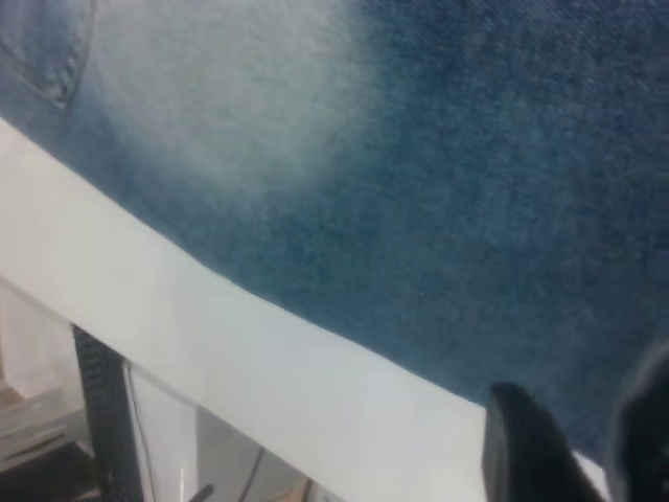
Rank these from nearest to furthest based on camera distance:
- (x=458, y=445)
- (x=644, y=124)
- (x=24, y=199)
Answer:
(x=644, y=124)
(x=458, y=445)
(x=24, y=199)

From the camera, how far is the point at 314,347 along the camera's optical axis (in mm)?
213

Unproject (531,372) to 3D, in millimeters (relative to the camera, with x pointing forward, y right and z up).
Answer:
(161, 51, -29)

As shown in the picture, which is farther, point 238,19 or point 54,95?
point 54,95

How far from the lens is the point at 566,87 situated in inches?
5.59

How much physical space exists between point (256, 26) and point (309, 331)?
3.83 inches

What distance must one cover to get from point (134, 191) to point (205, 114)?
0.058 meters

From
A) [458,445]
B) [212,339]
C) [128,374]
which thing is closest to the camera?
[458,445]

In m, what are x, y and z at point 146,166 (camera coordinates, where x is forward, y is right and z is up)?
(0.242, -0.069, 0.034)

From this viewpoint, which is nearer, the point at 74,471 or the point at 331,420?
the point at 331,420

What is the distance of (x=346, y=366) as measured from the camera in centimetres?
20.5

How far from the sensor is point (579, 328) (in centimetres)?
15.2

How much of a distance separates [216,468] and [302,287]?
2.943ft

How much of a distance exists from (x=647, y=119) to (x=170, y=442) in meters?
0.972

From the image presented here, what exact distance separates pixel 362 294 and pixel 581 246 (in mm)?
65

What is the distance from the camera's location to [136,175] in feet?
0.813

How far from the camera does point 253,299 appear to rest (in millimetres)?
230

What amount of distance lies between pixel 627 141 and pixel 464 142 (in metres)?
0.037

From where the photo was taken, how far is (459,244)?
0.165 m

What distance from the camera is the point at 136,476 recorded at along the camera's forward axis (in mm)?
1071

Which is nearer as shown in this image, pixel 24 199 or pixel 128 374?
pixel 24 199

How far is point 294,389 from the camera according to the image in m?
0.225

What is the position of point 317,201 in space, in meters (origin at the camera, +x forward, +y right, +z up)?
(0.189, -0.004, 0.017)
